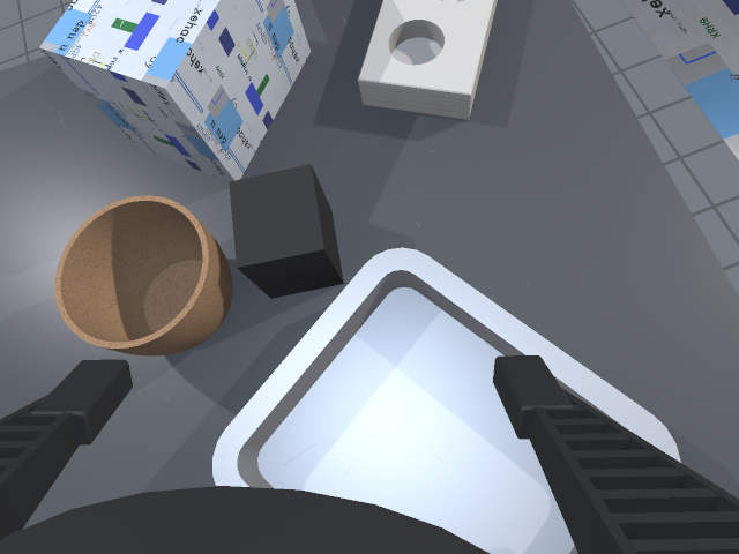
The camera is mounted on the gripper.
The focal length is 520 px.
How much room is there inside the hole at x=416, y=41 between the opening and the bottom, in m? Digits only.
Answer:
0.011
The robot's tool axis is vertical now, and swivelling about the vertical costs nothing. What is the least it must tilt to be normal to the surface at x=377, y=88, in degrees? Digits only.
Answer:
89
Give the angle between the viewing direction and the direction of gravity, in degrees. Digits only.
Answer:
20
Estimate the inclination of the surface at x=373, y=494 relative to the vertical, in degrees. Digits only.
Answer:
90
